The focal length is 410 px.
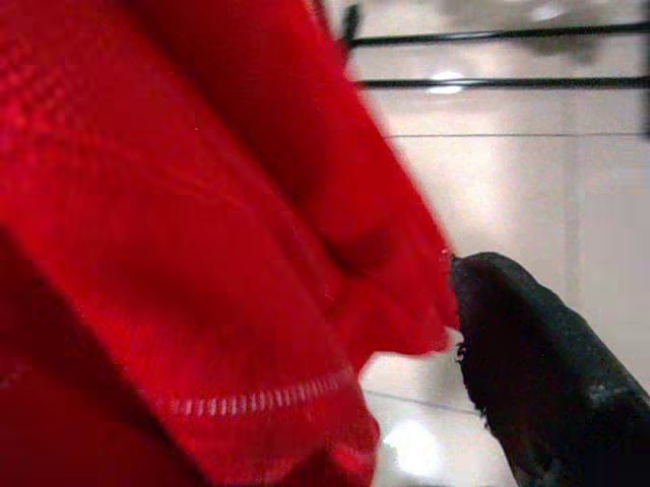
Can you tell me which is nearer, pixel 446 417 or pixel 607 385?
pixel 607 385

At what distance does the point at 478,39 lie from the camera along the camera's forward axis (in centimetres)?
85.7

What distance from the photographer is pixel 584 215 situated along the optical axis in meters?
0.684

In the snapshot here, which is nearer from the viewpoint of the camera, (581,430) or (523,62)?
(581,430)

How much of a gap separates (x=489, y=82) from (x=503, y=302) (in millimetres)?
867

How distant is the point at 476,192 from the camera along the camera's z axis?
2.446 ft

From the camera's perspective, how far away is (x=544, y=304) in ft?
0.235

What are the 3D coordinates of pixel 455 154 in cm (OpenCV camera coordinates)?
(25.5, -16.2, 78.0)

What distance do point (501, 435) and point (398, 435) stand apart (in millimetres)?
636

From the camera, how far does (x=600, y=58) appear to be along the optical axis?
79.0 cm

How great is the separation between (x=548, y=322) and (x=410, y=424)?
0.644 meters

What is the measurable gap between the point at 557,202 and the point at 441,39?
0.437 m

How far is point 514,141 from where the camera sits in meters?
0.764

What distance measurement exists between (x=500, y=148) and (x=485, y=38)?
0.268 meters

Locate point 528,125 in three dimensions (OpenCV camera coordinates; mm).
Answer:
(391, -216, 770)

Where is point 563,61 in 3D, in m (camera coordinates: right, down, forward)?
(0.478, -0.353, 0.804)

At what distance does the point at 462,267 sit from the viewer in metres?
0.086

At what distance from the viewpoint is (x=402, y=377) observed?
0.666 m

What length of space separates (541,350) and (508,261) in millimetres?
24

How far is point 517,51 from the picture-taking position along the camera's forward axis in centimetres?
82.9
